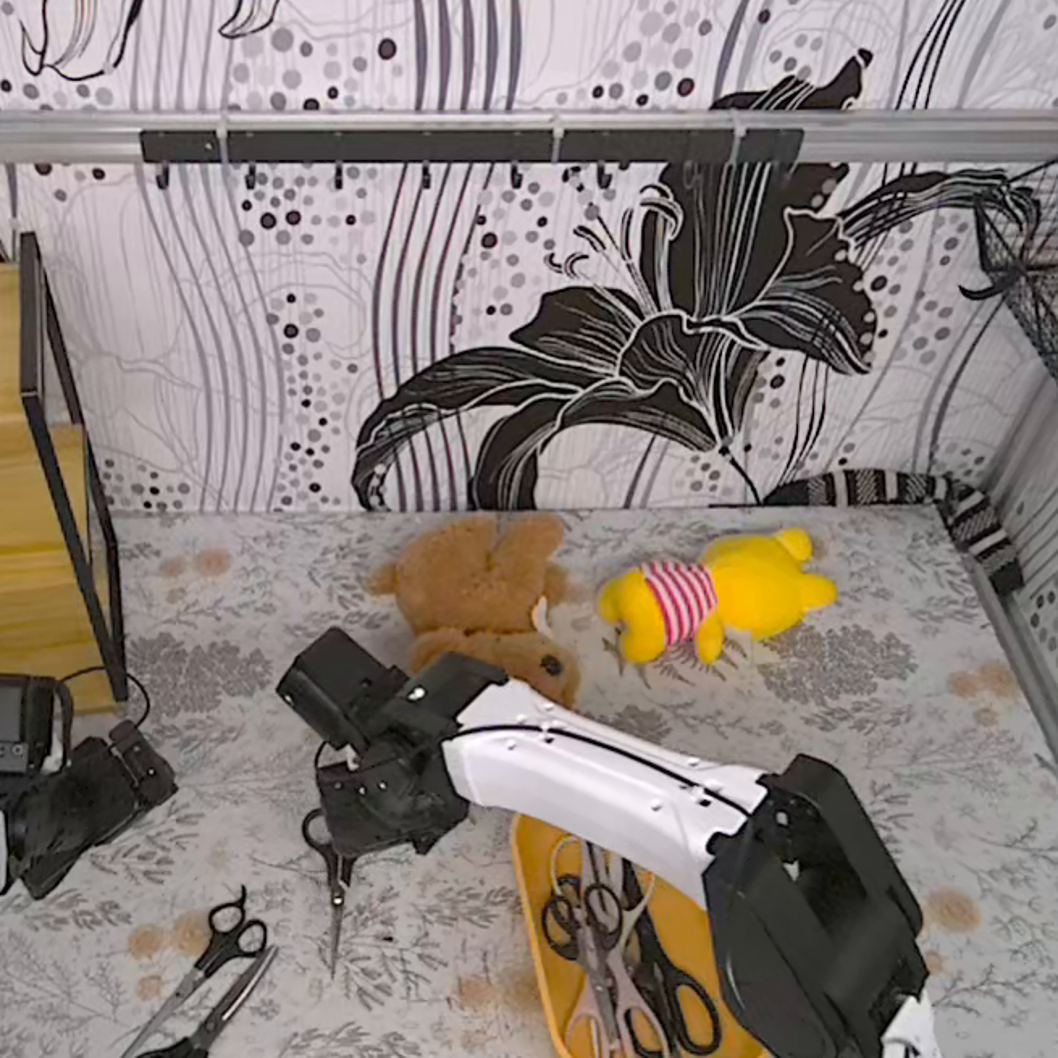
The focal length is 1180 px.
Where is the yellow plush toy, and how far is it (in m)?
(701, 614), 1.084 m
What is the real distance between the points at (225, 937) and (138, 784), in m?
0.16
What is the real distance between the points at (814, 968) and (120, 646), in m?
0.73
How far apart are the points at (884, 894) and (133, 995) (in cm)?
57.2
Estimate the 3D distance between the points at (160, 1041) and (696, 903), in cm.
49.4
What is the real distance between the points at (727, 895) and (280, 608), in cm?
69.0
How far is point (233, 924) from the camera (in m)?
0.95
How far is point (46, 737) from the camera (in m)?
0.79
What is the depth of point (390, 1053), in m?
0.88
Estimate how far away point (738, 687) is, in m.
1.10
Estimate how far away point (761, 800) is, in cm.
57.3
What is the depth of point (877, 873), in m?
0.58
